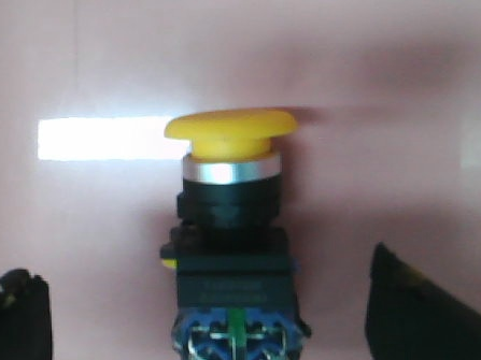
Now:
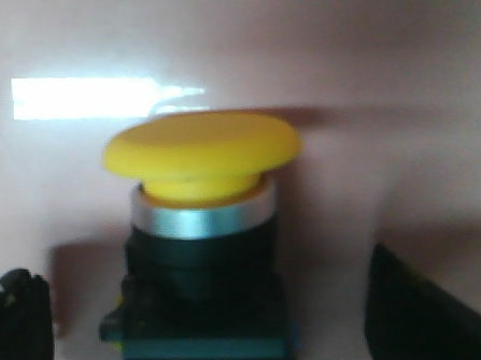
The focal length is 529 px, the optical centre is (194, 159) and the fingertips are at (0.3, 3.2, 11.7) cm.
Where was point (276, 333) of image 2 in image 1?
[281, 253]
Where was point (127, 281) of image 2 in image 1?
[176, 227]
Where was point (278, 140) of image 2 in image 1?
[282, 120]
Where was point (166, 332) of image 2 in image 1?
[206, 251]
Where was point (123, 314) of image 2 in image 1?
[174, 244]
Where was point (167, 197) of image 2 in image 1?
[208, 157]
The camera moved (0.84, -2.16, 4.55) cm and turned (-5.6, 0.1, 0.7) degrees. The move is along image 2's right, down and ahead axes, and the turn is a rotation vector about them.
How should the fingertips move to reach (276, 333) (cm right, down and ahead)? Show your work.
Same point in image 1: (281, 253)
Lens distortion: small
Without the rotation = (281, 253) rotated by (5.6, -0.1, -0.7) degrees = (280, 199)
Parallax in y = 199 − 333 = -134 px
Pixels from centre = 199 − 159 = 40 px
Depth = (focal length × move down − pixels from centre × move ahead) ÷ parallax = (529 × (-2.16) − 40 × 4.55) ÷ (-134) = (-1142.64 − 182) ÷ (-134) = -1324.64 ÷ (-134) = 9.9 cm
Right of the camera = (x − centre x) × depth ÷ focal length = (276 − 194) × 9.9 ÷ 529 = 1.5 cm
Down from the camera = (y − centre y) × depth ÷ focal length = (333 − 159) × 9.9 ÷ 529 = 3.3 cm
Offset = (right, down, depth) − fingertips = (1.5, 3.3, 9.9) − (0.3, 3.2, 11.7) = (1.2, 0.1, -1.8) cm
Would closing now pinch that exact spot? yes
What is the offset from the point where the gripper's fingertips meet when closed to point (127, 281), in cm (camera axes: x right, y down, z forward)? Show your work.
Same point in image 1: (176, 227)
Lens distortion: small
Without the rotation = (176, 227) rotated by (5.6, -0.1, -0.7) degrees = (176, 175)
Parallax in y = 175 − 281 = -106 px
Pixels from centre = 175 − 159 = 16 px
Depth = (focal length × move down − pixels from centre × move ahead) ÷ parallax = (529 × (-2.16) − 16 × 4.55) ÷ (-106) = (-1142.64 − 72.8) ÷ (-106) = -1215.44 ÷ (-106) = 11.5 cm
Right of the camera = (x − centre x) × depth ÷ focal length = (127 − 194) × 11.5 ÷ 529 = -1.5 cm
Down from the camera = (y − centre y) × depth ÷ focal length = (281 − 159) × 11.5 ÷ 529 = 2.7 cm
Offset = (right, down, depth) − fingertips = (-1.5, 2.7, 11.5) − (0.3, 3.2, 11.7) = (-1.8, -0.5, -0.2) cm
Would closing now pinch that exact spot? yes
